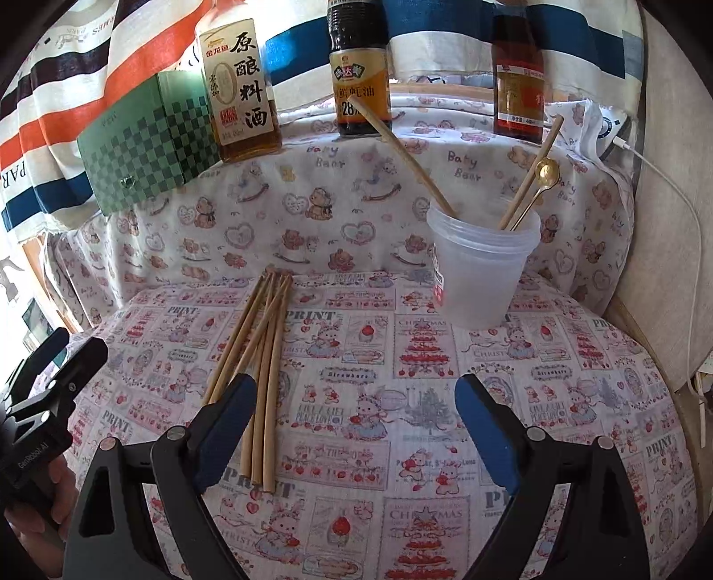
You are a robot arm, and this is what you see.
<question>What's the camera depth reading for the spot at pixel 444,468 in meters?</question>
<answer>0.144 m</answer>
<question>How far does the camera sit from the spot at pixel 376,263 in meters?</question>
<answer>0.304 m</answer>
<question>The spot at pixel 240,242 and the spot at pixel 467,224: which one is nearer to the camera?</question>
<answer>the spot at pixel 467,224</answer>
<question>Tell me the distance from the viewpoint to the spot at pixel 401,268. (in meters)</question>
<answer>0.307 m</answer>
